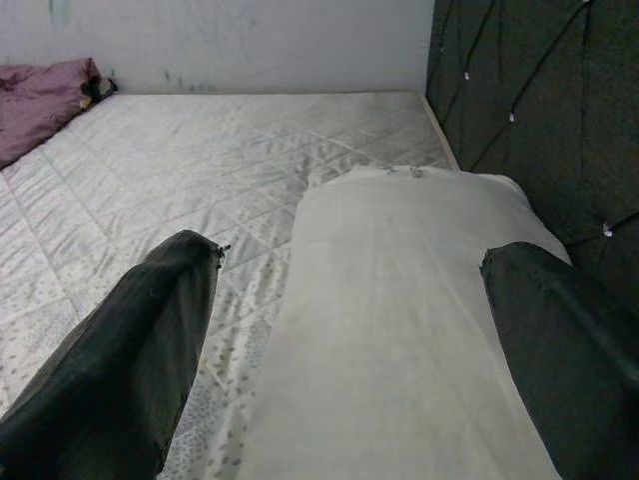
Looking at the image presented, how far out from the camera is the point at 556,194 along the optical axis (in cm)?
48.2

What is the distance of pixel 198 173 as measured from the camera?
892 millimetres

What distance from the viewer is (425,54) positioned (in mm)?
1212

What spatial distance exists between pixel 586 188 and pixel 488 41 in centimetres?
40.0

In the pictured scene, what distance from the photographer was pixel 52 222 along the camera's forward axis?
75.2 cm

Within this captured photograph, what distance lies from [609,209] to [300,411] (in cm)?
34.5

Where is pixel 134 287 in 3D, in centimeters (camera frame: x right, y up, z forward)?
(-3.3, -0.9, 6.9)

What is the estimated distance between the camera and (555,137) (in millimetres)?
484

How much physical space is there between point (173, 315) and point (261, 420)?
29.5 cm

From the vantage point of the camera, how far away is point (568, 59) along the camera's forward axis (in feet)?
1.498

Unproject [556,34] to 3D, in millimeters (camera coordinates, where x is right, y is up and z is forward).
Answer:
(281, 241, 483)

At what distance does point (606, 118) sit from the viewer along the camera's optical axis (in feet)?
1.291

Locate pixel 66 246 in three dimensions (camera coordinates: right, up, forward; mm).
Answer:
(-444, -20, 691)

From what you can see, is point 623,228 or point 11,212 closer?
point 623,228

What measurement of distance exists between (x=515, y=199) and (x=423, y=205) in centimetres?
12.8

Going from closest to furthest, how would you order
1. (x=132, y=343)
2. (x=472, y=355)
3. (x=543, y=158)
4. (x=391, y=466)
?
(x=132, y=343) → (x=391, y=466) → (x=472, y=355) → (x=543, y=158)

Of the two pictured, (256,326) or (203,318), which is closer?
(203,318)

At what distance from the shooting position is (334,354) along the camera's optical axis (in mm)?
331

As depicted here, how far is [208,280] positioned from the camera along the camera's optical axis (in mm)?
93

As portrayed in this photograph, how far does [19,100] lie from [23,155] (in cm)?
38.0

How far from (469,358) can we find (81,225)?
2.371 feet

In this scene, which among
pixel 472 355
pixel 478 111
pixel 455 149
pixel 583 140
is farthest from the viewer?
pixel 455 149
